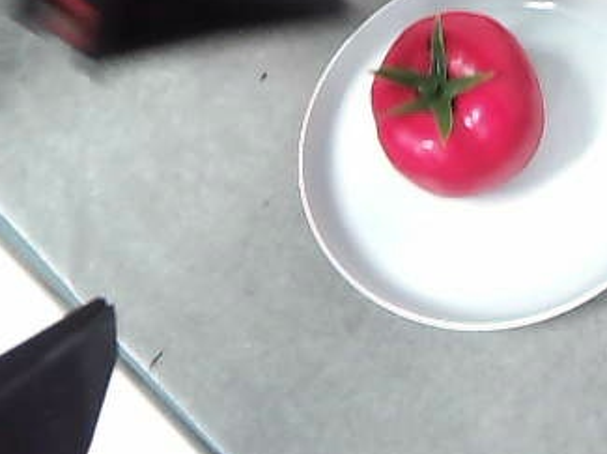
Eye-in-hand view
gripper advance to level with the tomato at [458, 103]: 22.6 centimetres.
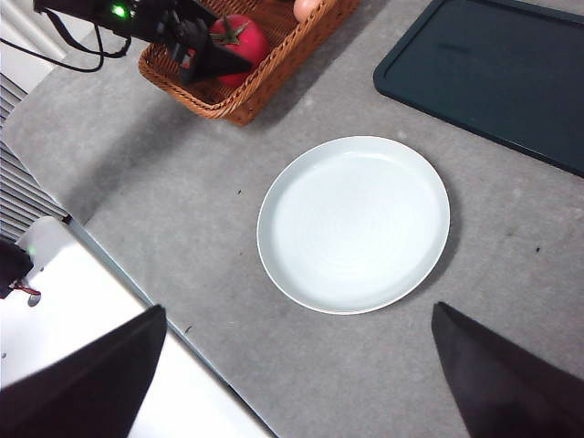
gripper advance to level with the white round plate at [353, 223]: 26.9 centimetres.
